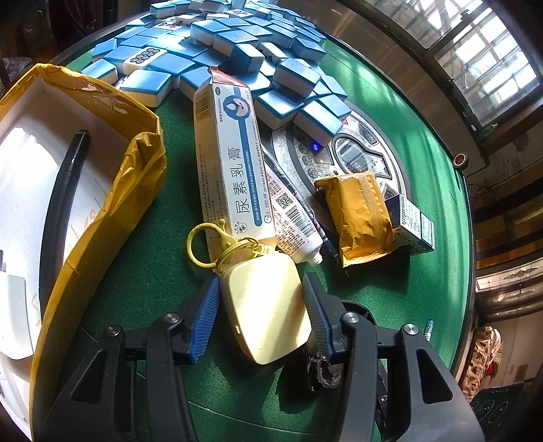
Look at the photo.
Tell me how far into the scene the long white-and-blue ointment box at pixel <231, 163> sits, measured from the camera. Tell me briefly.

Depth: 12.2 centimetres.

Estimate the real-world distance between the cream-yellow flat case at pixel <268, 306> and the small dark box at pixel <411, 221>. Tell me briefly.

They're about 15.2 centimetres apart.

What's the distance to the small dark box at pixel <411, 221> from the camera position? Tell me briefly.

Estimated at 15.8 centimetres.

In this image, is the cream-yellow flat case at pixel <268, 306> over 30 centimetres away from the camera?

no

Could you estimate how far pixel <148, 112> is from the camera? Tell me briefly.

Roughly 9.0 centimetres from the viewpoint.

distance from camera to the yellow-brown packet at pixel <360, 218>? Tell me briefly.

14.7 centimetres.

